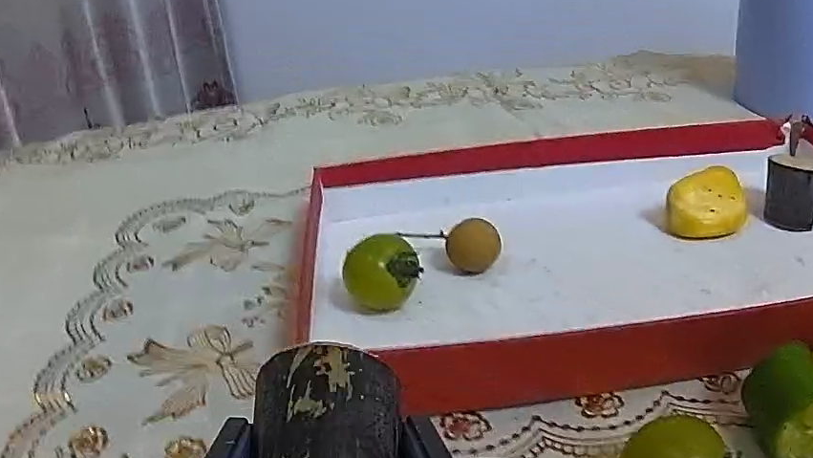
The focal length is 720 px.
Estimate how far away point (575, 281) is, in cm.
32.4
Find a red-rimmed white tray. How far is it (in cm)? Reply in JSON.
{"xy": [589, 302], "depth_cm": 30.8}
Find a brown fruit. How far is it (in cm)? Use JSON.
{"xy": [473, 242], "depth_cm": 33.2}
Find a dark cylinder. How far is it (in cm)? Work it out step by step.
Position in the image: (330, 405)
Edges: (255, 441), (398, 445)
Size in the image = sqrt((398 - 255)**2 + (445 - 441)**2) = 143 px
Real size ~ 2.7 cm
Depth = focal length * real size / size in the image = 720 * 2.7 / 143 = 13.6 cm
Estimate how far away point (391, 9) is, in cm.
124.4
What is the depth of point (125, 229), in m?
0.458
